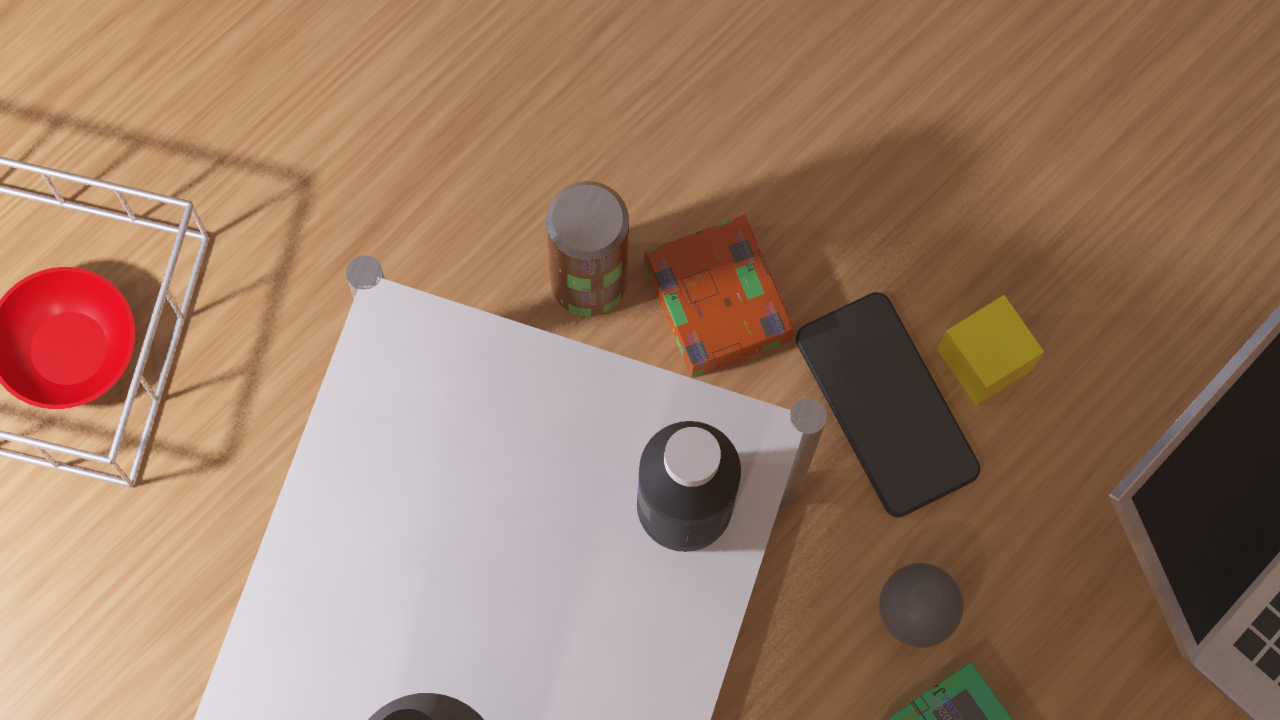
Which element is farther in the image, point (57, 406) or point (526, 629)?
point (57, 406)

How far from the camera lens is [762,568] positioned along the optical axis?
63.32 inches

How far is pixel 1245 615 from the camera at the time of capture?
5.225ft

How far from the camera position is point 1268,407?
1.511 meters

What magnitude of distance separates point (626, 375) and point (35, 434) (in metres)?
0.447

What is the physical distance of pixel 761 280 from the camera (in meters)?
1.635

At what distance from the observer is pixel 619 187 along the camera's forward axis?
1.680m

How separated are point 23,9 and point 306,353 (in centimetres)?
32.9

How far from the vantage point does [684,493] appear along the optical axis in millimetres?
1304

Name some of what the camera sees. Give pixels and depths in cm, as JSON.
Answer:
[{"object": "can", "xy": [588, 248], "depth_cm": 152.6}, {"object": "bottle", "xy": [687, 485], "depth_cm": 129.5}]

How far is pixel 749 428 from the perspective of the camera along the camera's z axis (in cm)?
142.4

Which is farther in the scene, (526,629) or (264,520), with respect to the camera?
(264,520)

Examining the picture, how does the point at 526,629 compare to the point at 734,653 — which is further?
the point at 734,653

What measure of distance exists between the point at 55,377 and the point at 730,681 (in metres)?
0.500

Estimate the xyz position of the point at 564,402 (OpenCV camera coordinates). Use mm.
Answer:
(-45, 25, 1426)

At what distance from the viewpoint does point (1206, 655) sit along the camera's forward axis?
5.200ft

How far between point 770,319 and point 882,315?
81mm

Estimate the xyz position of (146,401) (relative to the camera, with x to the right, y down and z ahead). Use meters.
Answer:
(-0.335, 0.028, 1.633)
